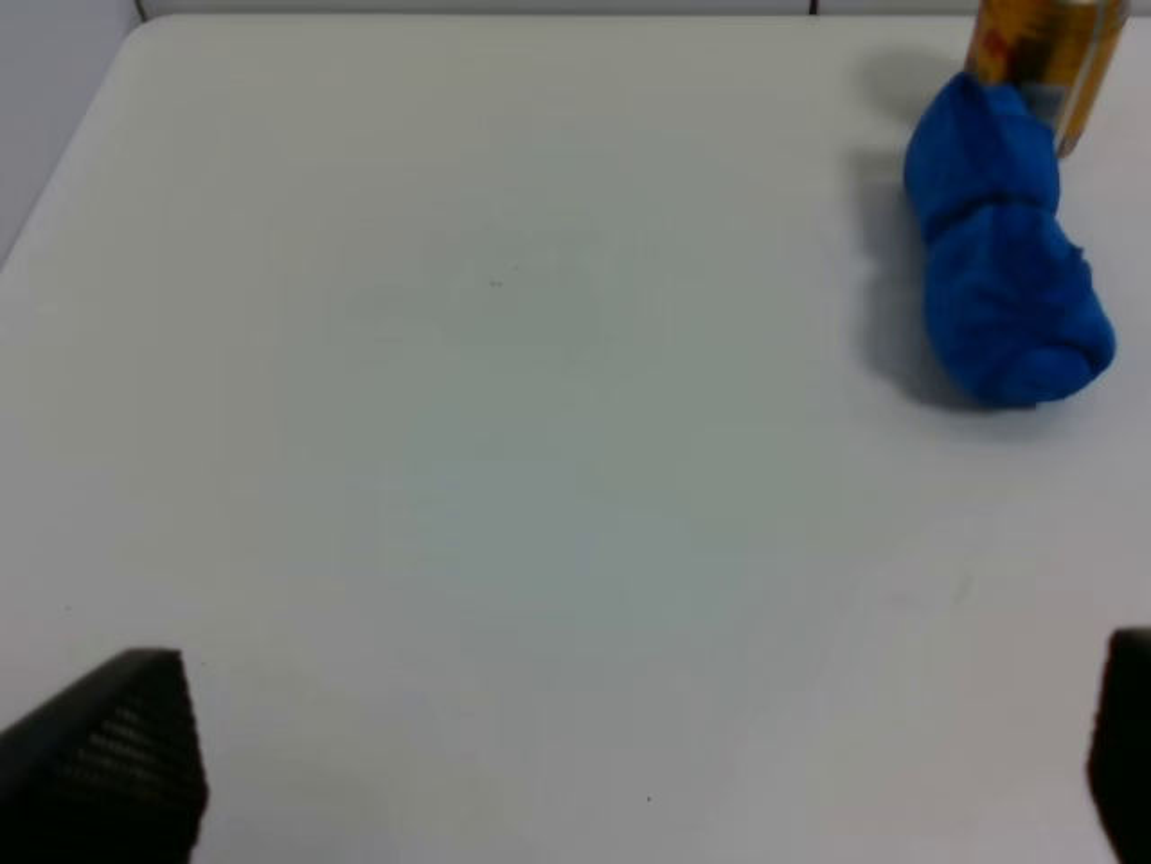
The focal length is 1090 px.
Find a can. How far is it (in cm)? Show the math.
Position in the image: (1040, 45)
Endpoints: (975, 32), (1101, 80)
Apparent size = sqrt((1101 - 975)^2 + (80 - 32)^2) = 135 px
True size ≈ 6.3 cm
Distance from the camera = focal length * true size / apparent size = 1090 * 6.3 / 135 = 50.9 cm
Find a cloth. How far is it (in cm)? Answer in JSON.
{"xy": [1020, 333], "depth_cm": 41.0}
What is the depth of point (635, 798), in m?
0.35
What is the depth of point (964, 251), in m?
0.43
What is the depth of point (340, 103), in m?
0.58
